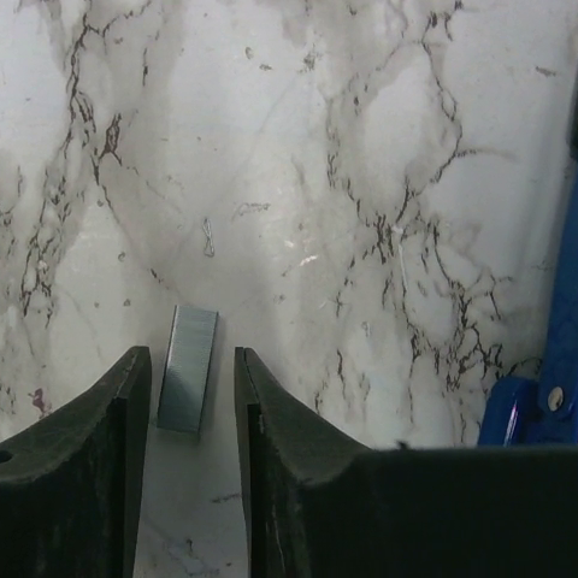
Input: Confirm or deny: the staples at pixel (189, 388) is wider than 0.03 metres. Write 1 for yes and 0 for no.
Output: 0
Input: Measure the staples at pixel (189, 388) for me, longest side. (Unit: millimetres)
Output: Probably 36 millimetres.
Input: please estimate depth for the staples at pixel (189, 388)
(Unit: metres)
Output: 0.149 metres or so.
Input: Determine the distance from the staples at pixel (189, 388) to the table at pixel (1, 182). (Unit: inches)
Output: It comes to 3.6 inches.
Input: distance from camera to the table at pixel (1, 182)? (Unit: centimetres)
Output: Its depth is about 17.0 centimetres.
